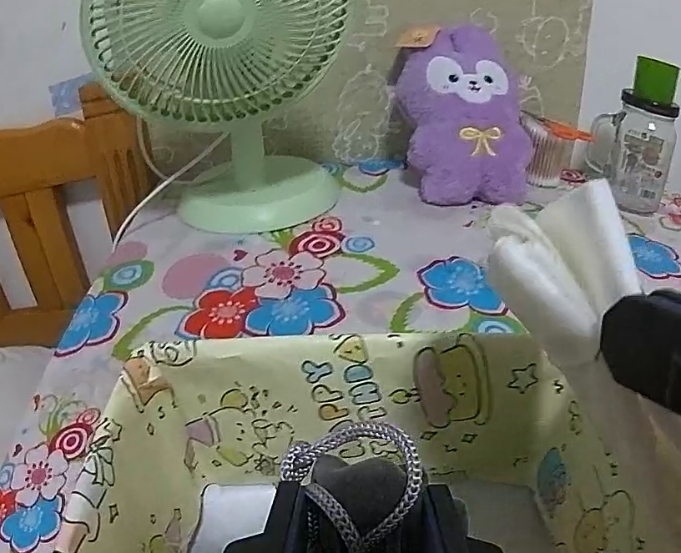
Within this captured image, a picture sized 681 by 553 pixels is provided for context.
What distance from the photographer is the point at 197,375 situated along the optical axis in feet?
0.655

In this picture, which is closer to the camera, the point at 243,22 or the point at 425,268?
the point at 243,22

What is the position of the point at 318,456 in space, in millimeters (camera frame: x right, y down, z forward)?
(-6, 44, 121)

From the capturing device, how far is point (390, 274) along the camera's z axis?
16.45 inches

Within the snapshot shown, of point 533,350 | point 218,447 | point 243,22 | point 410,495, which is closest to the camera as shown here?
point 410,495

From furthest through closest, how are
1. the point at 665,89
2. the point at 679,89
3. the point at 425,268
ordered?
the point at 679,89, the point at 665,89, the point at 425,268

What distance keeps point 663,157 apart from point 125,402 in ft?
1.927

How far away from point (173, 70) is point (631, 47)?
575mm

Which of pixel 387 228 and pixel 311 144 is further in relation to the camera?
pixel 311 144

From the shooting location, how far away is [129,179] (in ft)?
1.951

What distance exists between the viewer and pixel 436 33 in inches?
21.21

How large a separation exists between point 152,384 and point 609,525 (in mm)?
186

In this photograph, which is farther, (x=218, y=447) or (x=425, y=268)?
(x=425, y=268)

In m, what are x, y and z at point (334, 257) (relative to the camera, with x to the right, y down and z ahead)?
(-0.005, -0.017, 0.443)

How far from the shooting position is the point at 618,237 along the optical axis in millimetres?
109

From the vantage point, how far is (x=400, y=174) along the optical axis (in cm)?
60.5

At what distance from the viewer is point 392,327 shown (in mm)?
359

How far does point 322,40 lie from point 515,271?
1.132 feet

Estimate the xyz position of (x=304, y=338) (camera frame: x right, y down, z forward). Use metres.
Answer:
(-0.014, 0.024, 0.196)

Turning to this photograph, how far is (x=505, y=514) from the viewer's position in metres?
0.216

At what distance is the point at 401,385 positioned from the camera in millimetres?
202

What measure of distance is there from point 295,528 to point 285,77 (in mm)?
374

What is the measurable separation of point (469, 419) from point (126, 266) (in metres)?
0.354
